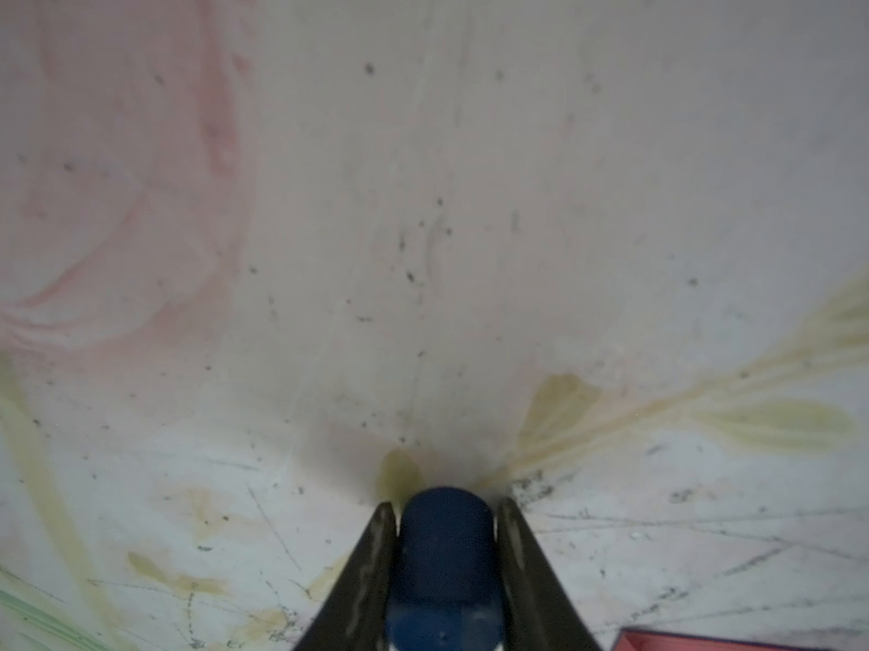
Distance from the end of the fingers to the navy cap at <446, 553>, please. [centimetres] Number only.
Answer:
1.6
